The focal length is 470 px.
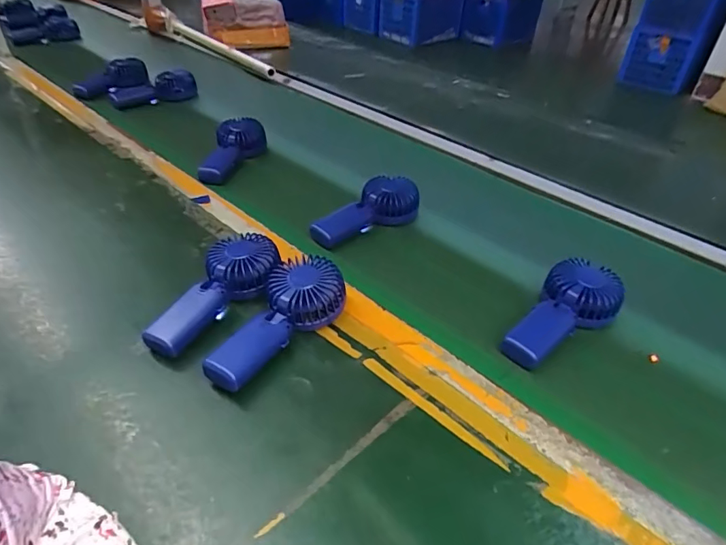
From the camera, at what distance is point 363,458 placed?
0.412 metres

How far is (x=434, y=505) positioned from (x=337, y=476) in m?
0.083

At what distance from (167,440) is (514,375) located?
356mm

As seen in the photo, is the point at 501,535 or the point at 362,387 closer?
the point at 501,535

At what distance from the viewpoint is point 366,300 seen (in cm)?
56.4

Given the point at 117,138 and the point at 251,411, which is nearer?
the point at 251,411

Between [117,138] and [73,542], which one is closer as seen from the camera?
[73,542]

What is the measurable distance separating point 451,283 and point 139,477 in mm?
388

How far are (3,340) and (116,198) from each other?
27.6cm

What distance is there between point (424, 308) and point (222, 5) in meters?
1.041

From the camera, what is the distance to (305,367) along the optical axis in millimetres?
479

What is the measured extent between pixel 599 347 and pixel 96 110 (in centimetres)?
99.0

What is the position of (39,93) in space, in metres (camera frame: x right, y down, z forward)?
(-0.660, -0.364, 0.968)

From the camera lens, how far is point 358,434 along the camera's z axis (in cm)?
43.3

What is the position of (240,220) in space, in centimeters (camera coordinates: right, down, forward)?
(-17.6, -7.5, 68.3)

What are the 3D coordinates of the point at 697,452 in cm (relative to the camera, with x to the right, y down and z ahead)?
(31.6, 17.0, 44.9)

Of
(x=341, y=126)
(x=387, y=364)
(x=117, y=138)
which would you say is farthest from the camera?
(x=341, y=126)

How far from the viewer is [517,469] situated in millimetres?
413

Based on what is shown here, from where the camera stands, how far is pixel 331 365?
1.588 feet

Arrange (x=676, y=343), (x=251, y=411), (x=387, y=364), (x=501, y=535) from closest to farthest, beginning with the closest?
(x=501, y=535)
(x=251, y=411)
(x=387, y=364)
(x=676, y=343)

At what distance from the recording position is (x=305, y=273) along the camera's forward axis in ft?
1.734

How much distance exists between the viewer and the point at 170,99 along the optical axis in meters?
0.998

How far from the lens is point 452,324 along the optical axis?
1.879 feet
